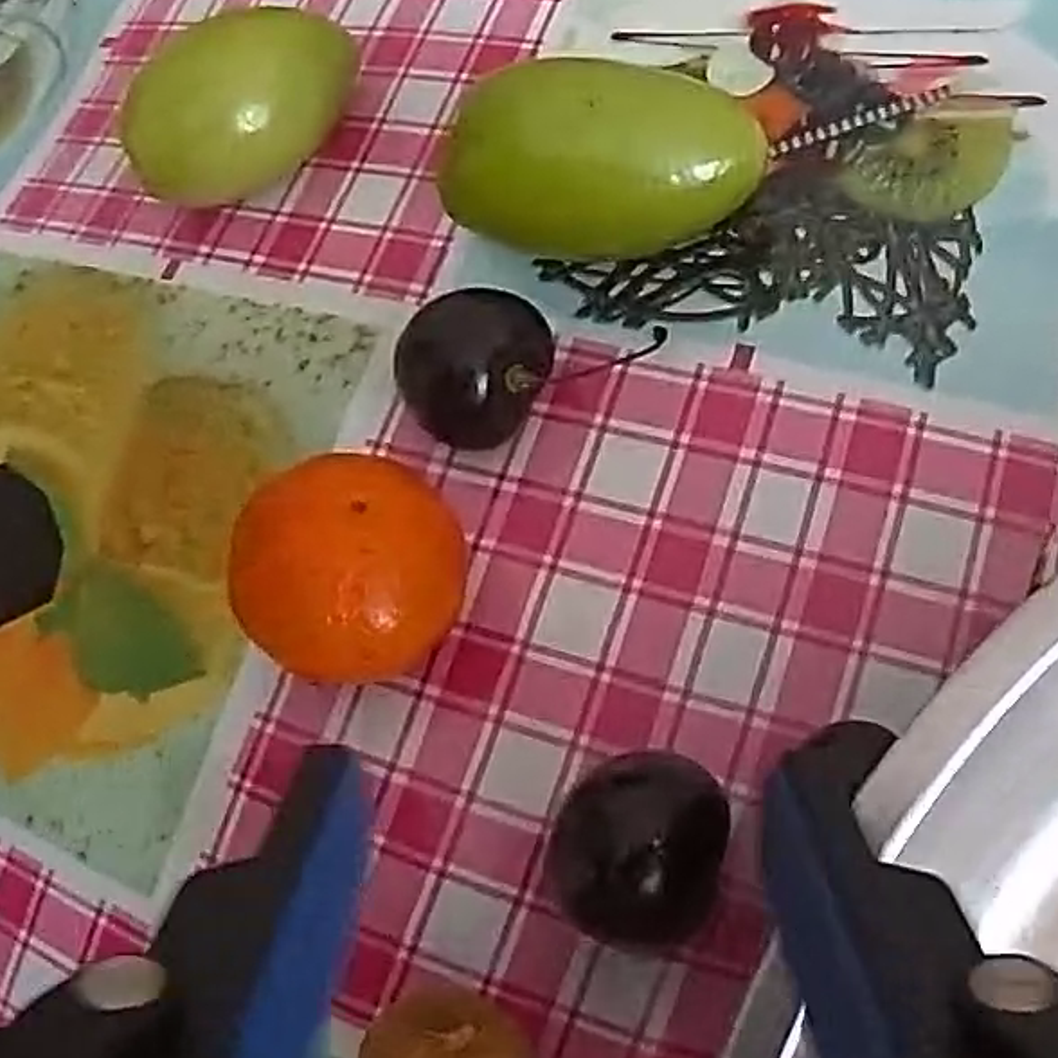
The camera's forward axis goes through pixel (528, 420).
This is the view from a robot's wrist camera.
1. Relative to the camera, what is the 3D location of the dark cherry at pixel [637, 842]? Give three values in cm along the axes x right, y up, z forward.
(1.1, -4.7, 13.9)
